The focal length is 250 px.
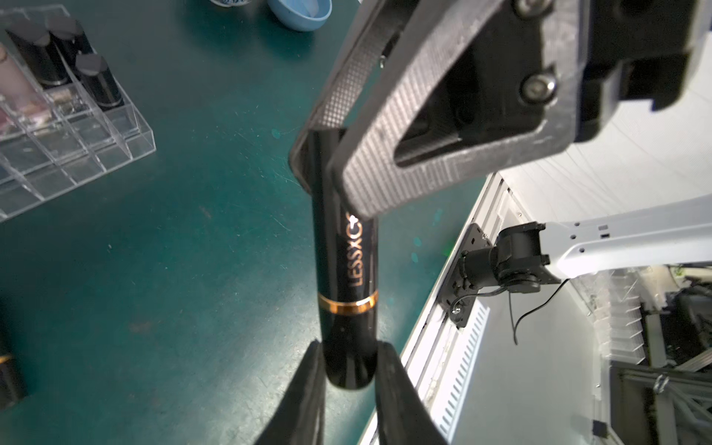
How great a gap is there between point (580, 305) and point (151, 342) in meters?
0.97

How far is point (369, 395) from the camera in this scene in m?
0.32

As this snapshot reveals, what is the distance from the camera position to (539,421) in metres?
0.48

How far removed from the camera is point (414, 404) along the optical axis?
2.50 inches

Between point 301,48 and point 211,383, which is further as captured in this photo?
point 301,48

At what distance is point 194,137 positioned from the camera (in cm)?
29.1

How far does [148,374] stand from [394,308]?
0.947ft

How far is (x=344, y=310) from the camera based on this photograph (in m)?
0.08

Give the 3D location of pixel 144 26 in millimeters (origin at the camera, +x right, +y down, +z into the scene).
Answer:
(-244, -209, 293)

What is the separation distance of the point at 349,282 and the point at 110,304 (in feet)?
0.85

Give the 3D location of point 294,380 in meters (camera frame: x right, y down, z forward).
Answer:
(-0.017, 0.045, 0.073)

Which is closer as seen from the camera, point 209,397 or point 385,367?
point 385,367

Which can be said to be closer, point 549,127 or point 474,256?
point 549,127

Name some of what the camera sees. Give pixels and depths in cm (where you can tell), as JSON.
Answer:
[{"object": "black lipstick", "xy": [347, 265], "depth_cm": 7.8}, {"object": "counter", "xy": [173, 270], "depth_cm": 24.9}, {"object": "organizer", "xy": [131, 134]}]

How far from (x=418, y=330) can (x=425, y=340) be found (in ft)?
0.06

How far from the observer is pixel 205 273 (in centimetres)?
26.2

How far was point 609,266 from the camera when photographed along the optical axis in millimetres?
306

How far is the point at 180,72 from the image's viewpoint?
0.30 meters
